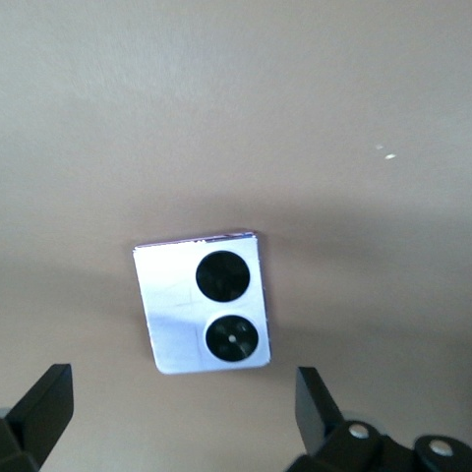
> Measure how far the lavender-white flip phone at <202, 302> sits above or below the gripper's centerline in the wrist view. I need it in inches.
up 0.5in
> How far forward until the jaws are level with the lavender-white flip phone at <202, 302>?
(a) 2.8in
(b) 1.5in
(a) 2.8in
